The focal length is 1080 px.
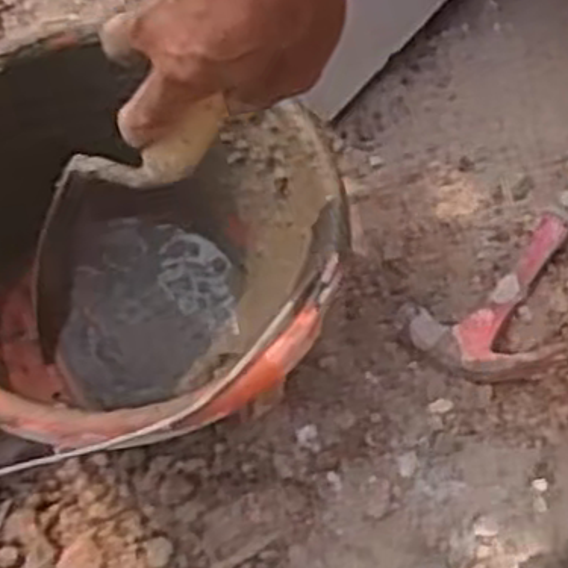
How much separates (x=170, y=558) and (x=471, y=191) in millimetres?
307

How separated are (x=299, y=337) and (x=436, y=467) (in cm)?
15.8

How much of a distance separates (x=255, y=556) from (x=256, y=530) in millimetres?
15

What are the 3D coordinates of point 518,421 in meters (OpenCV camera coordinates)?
(0.142, 0.083, 0.647)

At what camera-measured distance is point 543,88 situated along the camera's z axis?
734mm

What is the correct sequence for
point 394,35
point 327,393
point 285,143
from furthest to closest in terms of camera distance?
1. point 394,35
2. point 327,393
3. point 285,143

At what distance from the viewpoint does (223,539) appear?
0.640 m

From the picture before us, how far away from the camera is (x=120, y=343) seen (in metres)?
0.687

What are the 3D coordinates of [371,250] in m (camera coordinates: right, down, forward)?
(0.058, -0.022, 0.717)

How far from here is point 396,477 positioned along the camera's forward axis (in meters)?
0.654

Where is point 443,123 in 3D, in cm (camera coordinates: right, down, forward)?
(11.0, -11.1, 74.1)

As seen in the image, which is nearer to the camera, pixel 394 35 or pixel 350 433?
pixel 350 433

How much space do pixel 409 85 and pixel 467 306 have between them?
0.560 ft

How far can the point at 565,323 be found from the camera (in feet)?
2.197

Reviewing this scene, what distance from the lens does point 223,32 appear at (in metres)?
0.438

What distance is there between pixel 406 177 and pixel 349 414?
171 millimetres

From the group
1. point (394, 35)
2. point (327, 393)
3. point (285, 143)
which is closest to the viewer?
point (285, 143)

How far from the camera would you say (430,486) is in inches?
25.54

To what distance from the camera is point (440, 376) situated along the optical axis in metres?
0.665

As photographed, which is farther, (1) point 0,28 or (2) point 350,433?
(1) point 0,28

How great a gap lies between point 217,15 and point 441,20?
36.6 cm

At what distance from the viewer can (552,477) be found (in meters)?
0.645

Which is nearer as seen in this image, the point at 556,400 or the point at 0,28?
the point at 556,400
